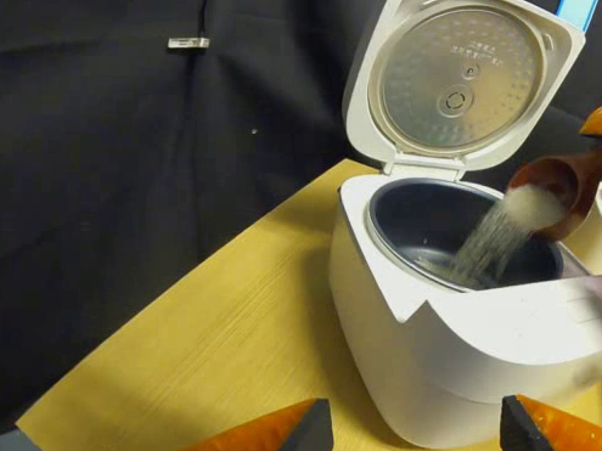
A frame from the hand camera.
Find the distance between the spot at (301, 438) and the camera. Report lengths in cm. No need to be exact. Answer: Roughly 12 cm
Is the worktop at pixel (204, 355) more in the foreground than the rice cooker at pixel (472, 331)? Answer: No
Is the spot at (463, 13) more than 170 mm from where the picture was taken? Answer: Yes
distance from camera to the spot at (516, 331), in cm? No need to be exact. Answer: Roughly 18 cm
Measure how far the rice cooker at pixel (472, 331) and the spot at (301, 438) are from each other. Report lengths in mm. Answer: Roughly 118 mm
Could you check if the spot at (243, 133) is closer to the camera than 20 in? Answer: No
